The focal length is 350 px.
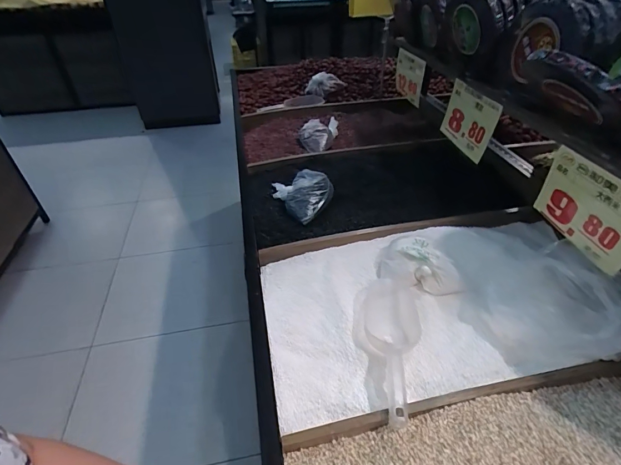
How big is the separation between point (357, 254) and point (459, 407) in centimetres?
37.6

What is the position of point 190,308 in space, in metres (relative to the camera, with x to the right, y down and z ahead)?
(-0.664, 0.419, 1.933)

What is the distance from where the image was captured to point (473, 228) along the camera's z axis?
0.891 metres

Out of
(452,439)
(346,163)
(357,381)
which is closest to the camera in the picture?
(452,439)

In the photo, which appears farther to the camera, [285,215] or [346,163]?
[346,163]

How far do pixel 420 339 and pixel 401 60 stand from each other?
106.6 cm

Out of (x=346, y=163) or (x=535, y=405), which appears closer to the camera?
(x=535, y=405)

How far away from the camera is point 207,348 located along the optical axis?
5.700 feet

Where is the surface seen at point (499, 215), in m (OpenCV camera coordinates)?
(0.485, -0.043, 0.898)

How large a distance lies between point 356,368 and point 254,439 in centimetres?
104.4

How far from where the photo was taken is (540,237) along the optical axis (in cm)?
86.8

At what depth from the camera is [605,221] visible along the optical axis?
2.002 feet

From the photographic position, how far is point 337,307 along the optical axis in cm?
71.1

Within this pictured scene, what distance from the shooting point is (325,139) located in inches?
50.68

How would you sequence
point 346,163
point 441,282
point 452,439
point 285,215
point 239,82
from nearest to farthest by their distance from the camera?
1. point 452,439
2. point 441,282
3. point 285,215
4. point 346,163
5. point 239,82

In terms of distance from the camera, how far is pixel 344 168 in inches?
43.50

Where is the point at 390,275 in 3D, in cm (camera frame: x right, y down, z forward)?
(16.7, 9.0, 73.3)

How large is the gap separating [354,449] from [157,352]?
1.502 metres

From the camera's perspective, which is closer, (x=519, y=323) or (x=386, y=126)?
(x=519, y=323)

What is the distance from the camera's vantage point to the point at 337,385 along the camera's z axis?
1.959ft

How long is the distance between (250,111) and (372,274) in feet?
3.627

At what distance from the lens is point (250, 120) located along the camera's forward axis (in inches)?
59.98

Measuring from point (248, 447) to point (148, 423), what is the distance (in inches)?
18.79
